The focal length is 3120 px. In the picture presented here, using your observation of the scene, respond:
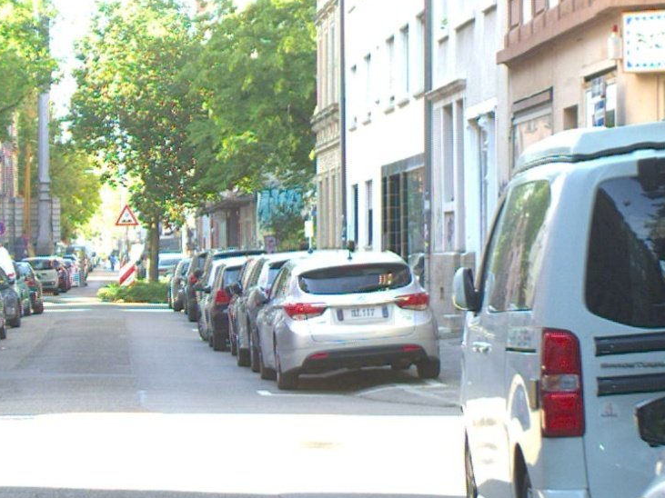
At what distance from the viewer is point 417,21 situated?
62.6m

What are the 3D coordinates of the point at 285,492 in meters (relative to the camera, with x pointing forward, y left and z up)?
(18.82, 0.29, -1.46)

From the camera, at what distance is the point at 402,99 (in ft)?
216

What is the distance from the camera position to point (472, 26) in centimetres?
5121

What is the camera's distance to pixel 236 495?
1841cm

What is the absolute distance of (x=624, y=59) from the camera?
3564 cm

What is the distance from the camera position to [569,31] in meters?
39.2

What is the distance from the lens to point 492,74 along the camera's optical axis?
48.5 m

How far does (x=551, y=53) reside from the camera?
136ft

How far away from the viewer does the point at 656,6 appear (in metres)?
33.2
